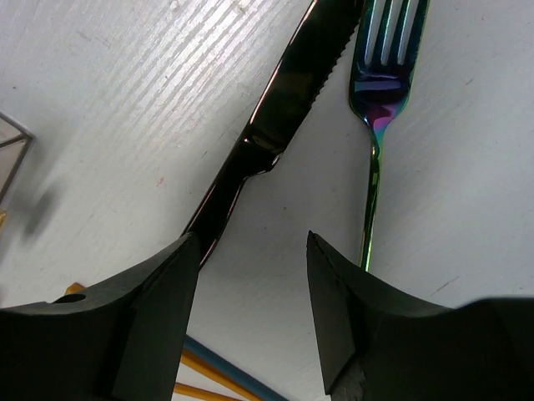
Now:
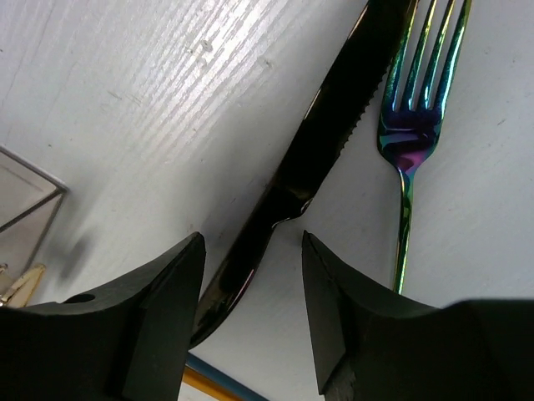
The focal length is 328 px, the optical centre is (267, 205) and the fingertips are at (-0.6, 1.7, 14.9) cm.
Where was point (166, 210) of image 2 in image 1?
[136, 162]
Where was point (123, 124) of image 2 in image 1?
[92, 67]
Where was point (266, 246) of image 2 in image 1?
[234, 202]
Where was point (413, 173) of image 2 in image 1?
[382, 132]
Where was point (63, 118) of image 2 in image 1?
[29, 58]
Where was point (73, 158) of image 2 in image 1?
[39, 102]
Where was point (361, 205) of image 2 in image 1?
[331, 163]
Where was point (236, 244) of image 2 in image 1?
[205, 200]
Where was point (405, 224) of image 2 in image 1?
[374, 191]
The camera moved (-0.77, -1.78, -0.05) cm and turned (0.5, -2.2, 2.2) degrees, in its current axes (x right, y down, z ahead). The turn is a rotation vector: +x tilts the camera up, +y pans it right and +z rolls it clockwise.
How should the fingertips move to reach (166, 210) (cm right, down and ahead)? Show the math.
Same point in image 1: (136, 162)
Lens distortion: small
Without the rotation = (136, 162) rotated by (-0.5, 2.2, -2.2) degrees = (149, 170)
Parallax in y = 170 − 210 = -40 px
Pixels from centre = 170 − 205 = -35 px
Depth = (focal length × move down − pixels from centre × move ahead) ÷ parallax = (328 × (-1.78) − (-35) × (-0.05)) ÷ (-40) = (-583.84 − 1.75) ÷ (-40) = -585.59 ÷ (-40) = 14.6 cm
Right of the camera = (x − centre x) × depth ÷ focal length = (166 − 267) × 14.6 ÷ 328 = -4.5 cm
Down from the camera = (y − centre y) × depth ÷ focal length = (210 − 205) × 14.6 ÷ 328 = 0.2 cm
From the fingertips = (right, down, depth) − fingertips = (-4.5, 0.2, 14.6) − (-0.6, 1.7, 14.9) = (-3.9, -1.5, -0.3) cm
Would the fingertips close on that exact spot? maybe
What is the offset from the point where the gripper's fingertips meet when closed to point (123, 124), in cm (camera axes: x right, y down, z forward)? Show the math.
Same point in image 1: (92, 67)
Lens distortion: small
Without the rotation = (92, 67) rotated by (-0.5, 2.2, -2.2) degrees = (103, 79)
Parallax in y = 79 − 124 = -45 px
Pixels from centre = 79 − 205 = -126 px
Depth = (focal length × move down − pixels from centre × move ahead) ÷ parallax = (328 × (-1.78) − (-126) × (-0.05)) ÷ (-45) = (-583.84 − 6.3) ÷ (-45) = -590.14 ÷ (-45) = 13.1 cm
Right of the camera = (x − centre x) × depth ÷ focal length = (123 − 267) × 13.1 ÷ 328 = -5.8 cm
Down from the camera = (y − centre y) × depth ÷ focal length = (124 − 205) × 13.1 ÷ 328 = -3.2 cm
From the fingertips = (right, down, depth) − fingertips = (-5.8, -3.2, 13.1) − (-0.6, 1.7, 14.9) = (-5.2, -4.9, -1.8) cm
Would the fingertips close on that exact spot? no
